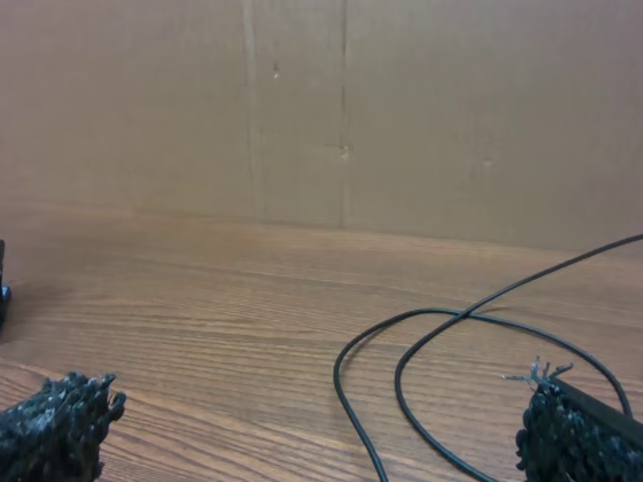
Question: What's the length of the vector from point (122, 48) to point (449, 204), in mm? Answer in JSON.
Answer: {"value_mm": 539}

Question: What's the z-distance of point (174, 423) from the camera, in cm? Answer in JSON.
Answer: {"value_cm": 33.7}

